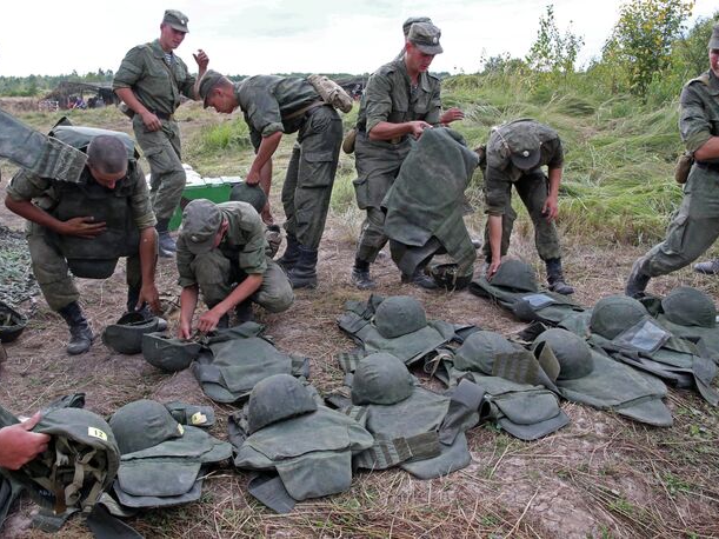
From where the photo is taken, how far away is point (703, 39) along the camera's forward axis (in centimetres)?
882

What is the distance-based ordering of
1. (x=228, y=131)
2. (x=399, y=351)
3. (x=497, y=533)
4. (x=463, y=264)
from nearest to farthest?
(x=497, y=533) < (x=399, y=351) < (x=463, y=264) < (x=228, y=131)

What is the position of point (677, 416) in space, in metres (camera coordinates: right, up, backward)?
(1.61, -0.74, -3.13)

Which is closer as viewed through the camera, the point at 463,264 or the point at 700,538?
the point at 700,538

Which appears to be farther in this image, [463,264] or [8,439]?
[463,264]

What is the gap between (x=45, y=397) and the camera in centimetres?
338

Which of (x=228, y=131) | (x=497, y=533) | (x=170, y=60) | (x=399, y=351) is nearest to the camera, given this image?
(x=497, y=533)

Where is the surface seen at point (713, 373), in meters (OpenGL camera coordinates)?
(1.94, -0.57, -3.39)

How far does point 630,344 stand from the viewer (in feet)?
11.8

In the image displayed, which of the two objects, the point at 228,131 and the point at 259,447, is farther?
the point at 228,131

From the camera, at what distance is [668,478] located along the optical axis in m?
2.73

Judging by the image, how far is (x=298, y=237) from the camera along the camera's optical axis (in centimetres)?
497

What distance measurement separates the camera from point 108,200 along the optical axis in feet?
12.3

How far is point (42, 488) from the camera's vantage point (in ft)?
7.03

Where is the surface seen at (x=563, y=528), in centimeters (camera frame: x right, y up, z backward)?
(78, -100, -237)

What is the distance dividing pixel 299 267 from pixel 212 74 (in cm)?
164

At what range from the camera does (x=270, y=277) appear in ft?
13.6

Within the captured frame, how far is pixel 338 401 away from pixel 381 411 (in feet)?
0.89

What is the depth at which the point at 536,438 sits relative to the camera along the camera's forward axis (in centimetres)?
287

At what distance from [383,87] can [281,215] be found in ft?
10.2

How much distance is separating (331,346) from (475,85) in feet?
31.8

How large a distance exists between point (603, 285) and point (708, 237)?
113cm

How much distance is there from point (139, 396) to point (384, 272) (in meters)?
2.55
